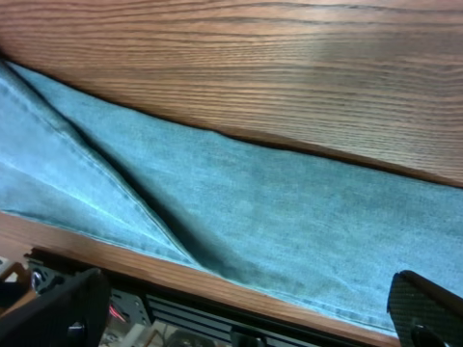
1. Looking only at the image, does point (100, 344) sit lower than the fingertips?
yes
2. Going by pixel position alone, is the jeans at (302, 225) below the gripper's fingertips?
no
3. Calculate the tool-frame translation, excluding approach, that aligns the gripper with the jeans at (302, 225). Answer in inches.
1.9 inches right, 3.7 inches down
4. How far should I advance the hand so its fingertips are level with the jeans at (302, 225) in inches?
6.8 inches
